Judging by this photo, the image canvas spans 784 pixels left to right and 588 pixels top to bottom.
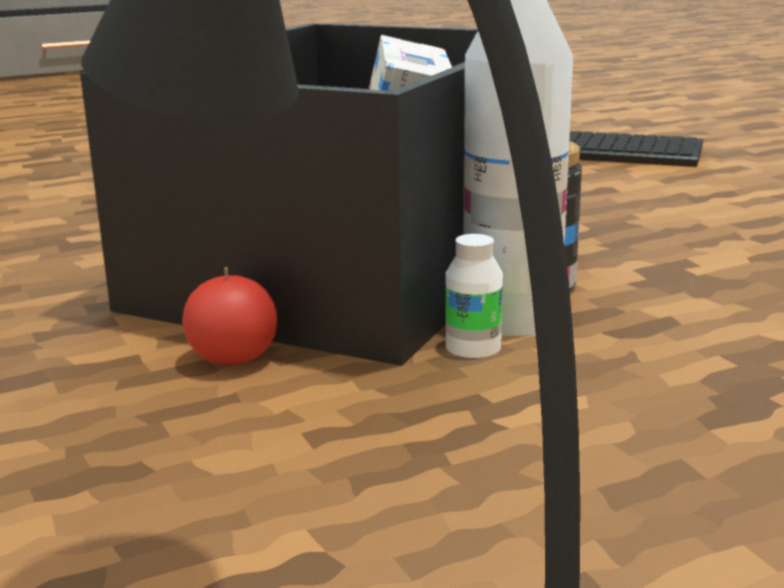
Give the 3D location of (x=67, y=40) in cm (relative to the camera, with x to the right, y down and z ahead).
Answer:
(-72.7, -56.7, 225.8)

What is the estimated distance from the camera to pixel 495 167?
0.825m

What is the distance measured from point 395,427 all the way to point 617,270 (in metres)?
0.392

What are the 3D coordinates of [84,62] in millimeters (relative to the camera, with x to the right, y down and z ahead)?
(-147, -111, 483)

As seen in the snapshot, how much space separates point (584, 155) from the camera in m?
1.449

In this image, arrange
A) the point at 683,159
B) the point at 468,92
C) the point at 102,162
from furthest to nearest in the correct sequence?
the point at 683,159 > the point at 102,162 > the point at 468,92

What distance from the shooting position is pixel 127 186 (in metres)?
0.882

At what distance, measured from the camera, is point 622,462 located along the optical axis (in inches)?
26.58

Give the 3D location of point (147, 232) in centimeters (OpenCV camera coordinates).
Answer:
(-21.6, -5.4, 89.0)

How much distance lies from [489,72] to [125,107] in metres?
0.307

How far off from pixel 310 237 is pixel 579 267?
0.338 meters

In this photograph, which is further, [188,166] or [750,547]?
[188,166]

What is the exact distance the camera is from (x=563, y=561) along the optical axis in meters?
0.436

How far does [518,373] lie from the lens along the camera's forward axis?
803 millimetres

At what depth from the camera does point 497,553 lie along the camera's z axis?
1.914 feet

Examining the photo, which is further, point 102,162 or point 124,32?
point 102,162

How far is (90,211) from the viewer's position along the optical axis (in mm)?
1255

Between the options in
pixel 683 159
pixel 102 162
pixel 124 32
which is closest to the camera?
pixel 124 32

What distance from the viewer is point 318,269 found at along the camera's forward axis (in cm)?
82.4

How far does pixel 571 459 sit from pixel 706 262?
67.6cm

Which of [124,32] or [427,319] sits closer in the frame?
[124,32]

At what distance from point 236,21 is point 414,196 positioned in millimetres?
348

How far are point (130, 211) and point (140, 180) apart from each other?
0.032 metres
